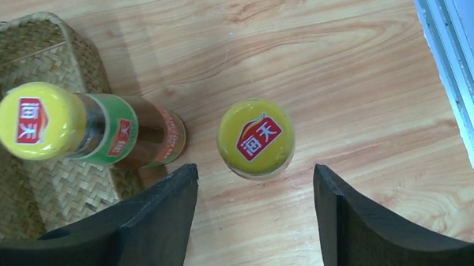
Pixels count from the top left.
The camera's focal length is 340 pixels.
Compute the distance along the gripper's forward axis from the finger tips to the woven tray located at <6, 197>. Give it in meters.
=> Looks like 0.057 m.
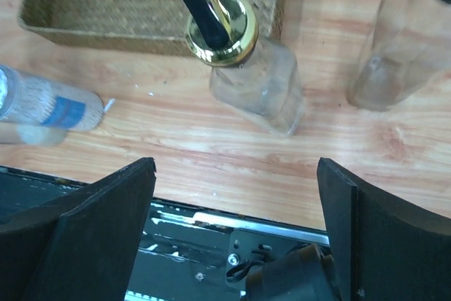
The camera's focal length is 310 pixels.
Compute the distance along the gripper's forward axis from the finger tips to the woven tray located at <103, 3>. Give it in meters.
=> Looks like 0.362 m.
